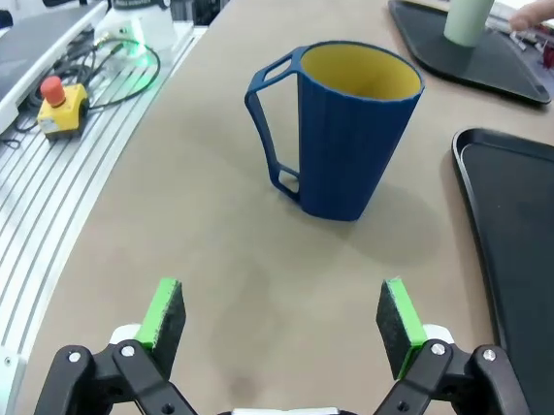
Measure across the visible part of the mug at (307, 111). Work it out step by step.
True span ≈ 10.1 cm
Opposite edges: (249, 82), (392, 153)
Apparent span = √((392 - 249)² + (153 - 82)²) = 160 px
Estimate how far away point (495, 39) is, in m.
0.60
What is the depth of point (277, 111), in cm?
36.1
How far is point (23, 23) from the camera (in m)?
0.78
